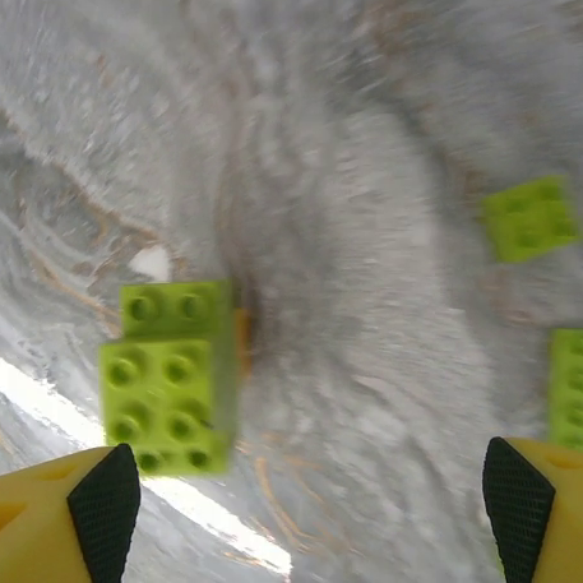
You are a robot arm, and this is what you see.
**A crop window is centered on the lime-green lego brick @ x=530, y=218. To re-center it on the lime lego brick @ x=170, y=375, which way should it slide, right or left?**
left

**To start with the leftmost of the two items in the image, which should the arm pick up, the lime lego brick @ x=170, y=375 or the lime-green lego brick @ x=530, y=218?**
the lime lego brick

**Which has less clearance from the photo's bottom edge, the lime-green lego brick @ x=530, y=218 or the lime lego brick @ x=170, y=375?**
the lime lego brick

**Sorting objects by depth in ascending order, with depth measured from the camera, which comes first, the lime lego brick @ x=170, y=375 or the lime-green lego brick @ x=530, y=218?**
the lime lego brick

